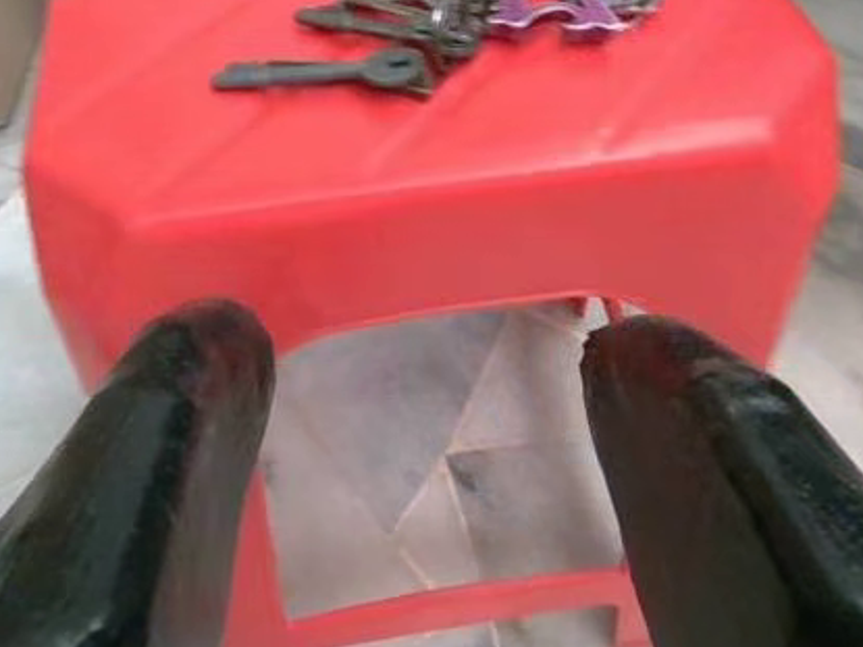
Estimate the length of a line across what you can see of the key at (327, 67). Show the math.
True span ≈ 6.3 cm
Edges: (230, 65), (429, 71)
Apparent span = √((429 − 230)² + (71 − 65)²) = 199 px
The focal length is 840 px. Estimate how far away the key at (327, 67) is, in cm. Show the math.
Distance = focal length × true span / apparent span = 840 × 6.3 / 199 = 26.6 cm
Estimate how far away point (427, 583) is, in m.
0.640
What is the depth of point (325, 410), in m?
0.733
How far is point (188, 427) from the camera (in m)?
0.068
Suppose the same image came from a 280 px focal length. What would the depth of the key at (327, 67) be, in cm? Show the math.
Distance = focal length × true span / apparent span = 280 × 6.3 / 199 = 8.9 cm
